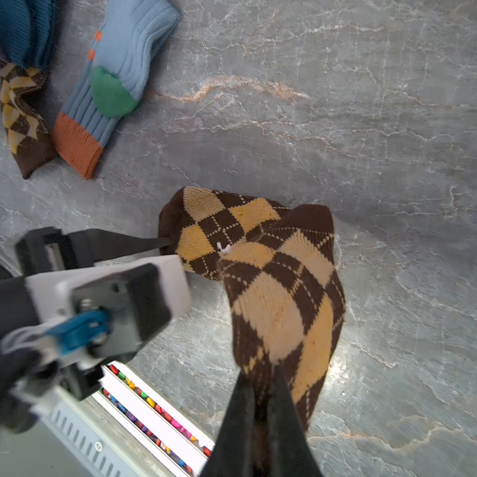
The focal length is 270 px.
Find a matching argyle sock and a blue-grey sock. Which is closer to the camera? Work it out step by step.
Matching argyle sock: pixel (24, 123), depth ≈ 29.9 cm
Blue-grey sock: pixel (108, 94), depth ≈ 26.3 cm
Depths: 26.3 < 29.9
Closer: blue-grey sock
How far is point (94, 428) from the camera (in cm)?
30.0
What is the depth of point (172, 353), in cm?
26.6
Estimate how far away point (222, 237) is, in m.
0.229
